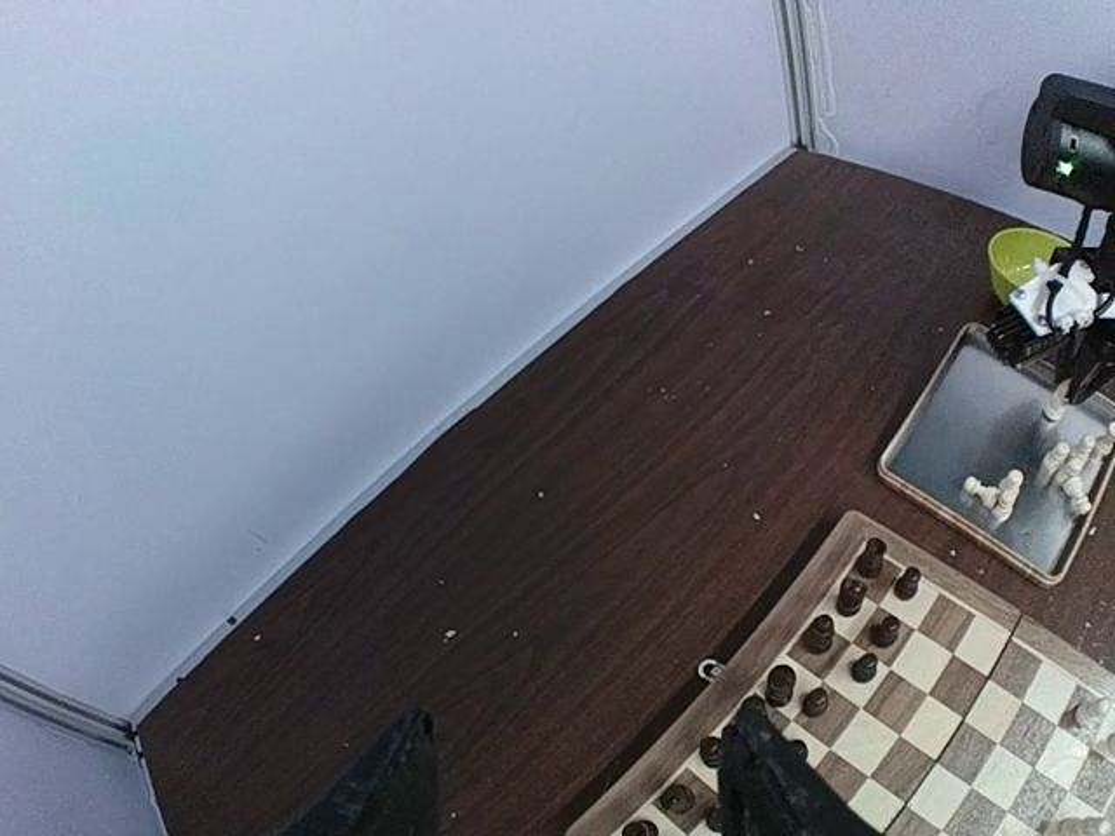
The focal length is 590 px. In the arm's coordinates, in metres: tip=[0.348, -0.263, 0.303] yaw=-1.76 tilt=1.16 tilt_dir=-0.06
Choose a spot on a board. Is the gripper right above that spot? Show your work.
Board: pixel (959, 744)
Where the gripper would land: (712, 818)
Gap right in the picture ≈ 0.153 m
Gap up in the picture ≈ 0.016 m
Picture right, in the arm's axes = (cos(yaw), sin(yaw)) = (cos(-1.76), sin(-1.76)) = (-0.188, -0.982)
Picture up, in the arm's axes = (-sin(yaw), cos(yaw)) = (0.982, -0.188)
Move = gap right × picture right + gap up × picture up = 0.153 × (-0.188, -0.982) + 0.016 × (0.982, -0.188) = (-0.013, -0.153) m
Target = tip + move = (0.348, -0.263) + (-0.013, -0.153) = (0.335, -0.416) m
Length of the move = √((-0.013)² + (-0.153)²) = 0.154 m
Lined up (within 0.02 m)? 0.154 ≥ 0.02, so no
